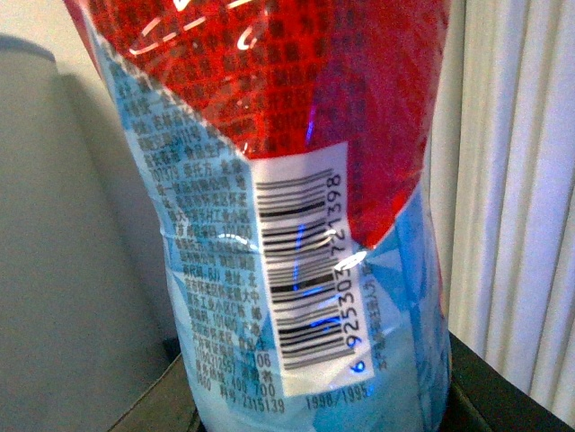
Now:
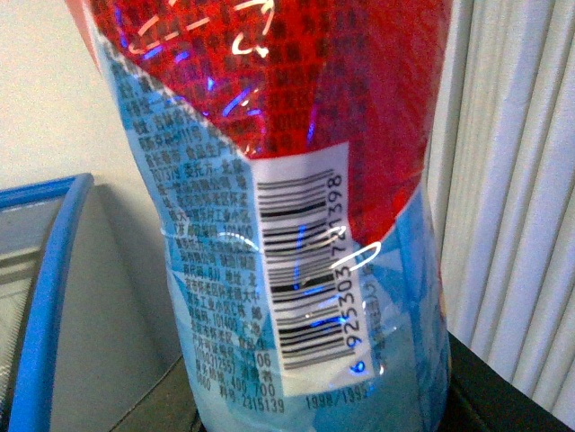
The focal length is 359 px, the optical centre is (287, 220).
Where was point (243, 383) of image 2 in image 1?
moved
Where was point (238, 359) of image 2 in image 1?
moved
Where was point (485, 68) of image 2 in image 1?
[476, 65]
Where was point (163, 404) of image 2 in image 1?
on the gripper
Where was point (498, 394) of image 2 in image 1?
on the gripper
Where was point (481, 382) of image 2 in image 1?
on the gripper
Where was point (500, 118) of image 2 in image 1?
[495, 113]
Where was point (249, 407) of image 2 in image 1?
moved
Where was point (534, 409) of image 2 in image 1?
on the gripper
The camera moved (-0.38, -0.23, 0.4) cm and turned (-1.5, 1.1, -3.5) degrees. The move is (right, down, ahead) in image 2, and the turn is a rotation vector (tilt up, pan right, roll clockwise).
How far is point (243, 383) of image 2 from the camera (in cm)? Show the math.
Same point in image 1: it moved, so can't triangulate
Depth by eye: about 6.2 cm
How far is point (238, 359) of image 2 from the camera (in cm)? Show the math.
Same point in image 1: it moved, so can't triangulate
Depth by eye: about 6.3 cm
